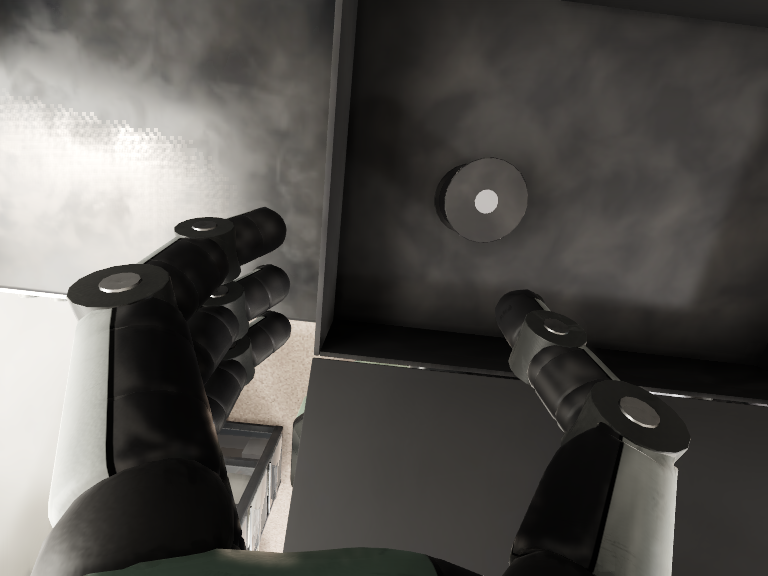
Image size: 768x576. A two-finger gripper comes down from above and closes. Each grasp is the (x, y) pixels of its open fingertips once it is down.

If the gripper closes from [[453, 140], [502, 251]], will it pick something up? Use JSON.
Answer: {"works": true}

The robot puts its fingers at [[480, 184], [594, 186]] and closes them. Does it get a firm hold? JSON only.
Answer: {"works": false, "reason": "finger_hits_object"}

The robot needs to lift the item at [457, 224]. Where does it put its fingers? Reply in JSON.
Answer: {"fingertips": [[466, 251], [484, 144]]}

